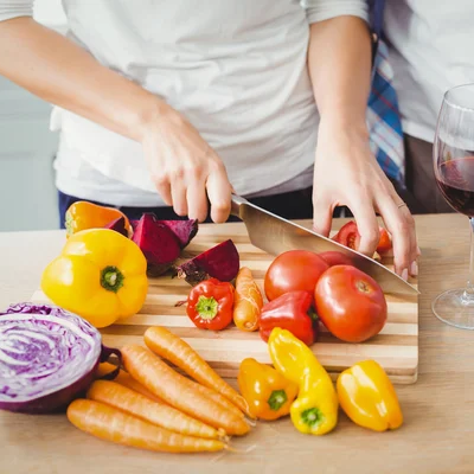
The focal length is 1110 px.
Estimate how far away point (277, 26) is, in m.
1.31
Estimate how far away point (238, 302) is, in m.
1.05
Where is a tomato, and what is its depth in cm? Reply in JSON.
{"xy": [350, 303], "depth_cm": 98.8}
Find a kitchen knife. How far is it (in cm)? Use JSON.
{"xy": [307, 239], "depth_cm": 111.4}
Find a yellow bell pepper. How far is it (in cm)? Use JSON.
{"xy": [308, 383], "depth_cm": 93.8}
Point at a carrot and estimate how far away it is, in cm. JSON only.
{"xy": [133, 429], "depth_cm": 90.5}
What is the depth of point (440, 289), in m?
1.12
